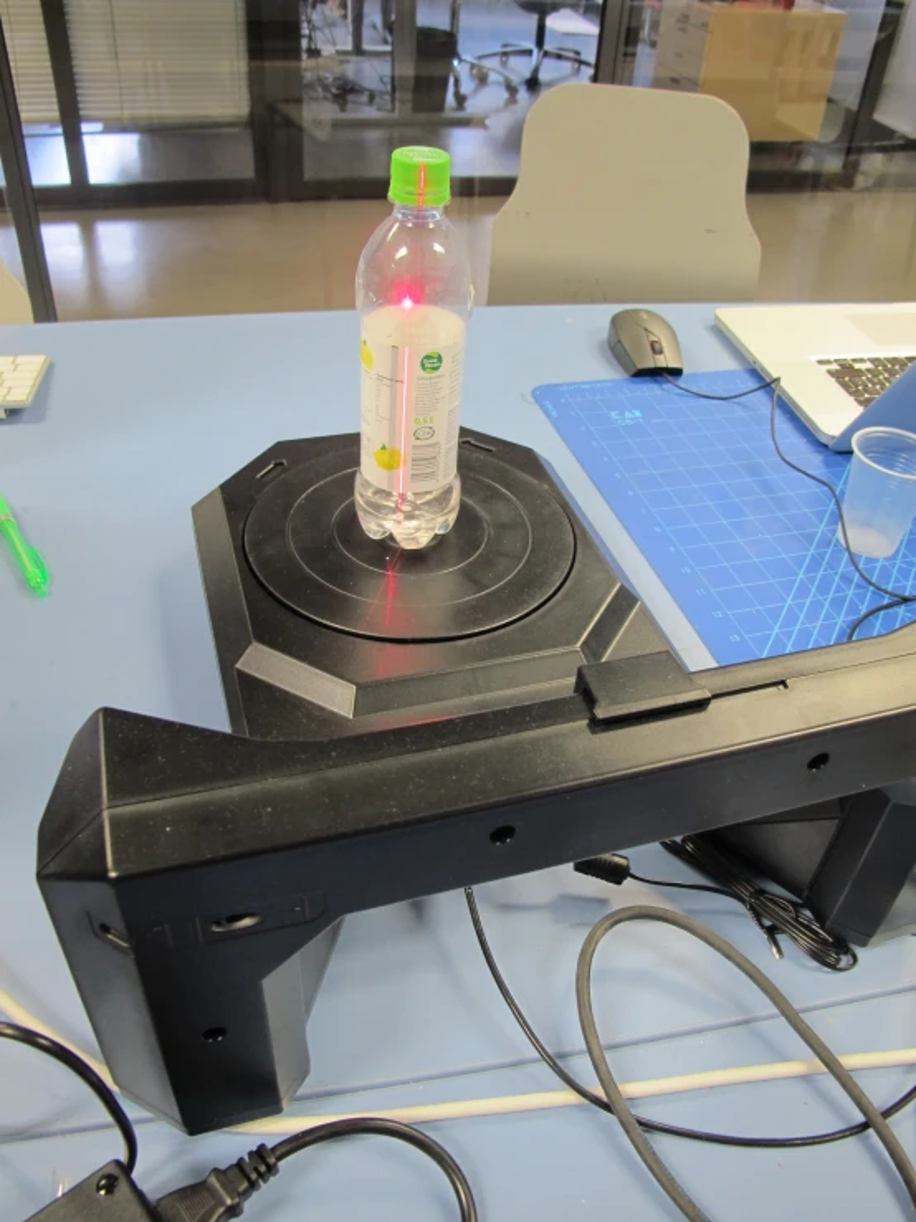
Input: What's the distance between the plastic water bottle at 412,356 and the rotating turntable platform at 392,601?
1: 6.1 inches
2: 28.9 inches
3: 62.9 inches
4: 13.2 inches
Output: 1
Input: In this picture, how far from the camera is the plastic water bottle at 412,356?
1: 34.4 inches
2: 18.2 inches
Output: 1
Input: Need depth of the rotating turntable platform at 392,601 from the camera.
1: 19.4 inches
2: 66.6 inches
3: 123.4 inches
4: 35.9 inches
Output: 4
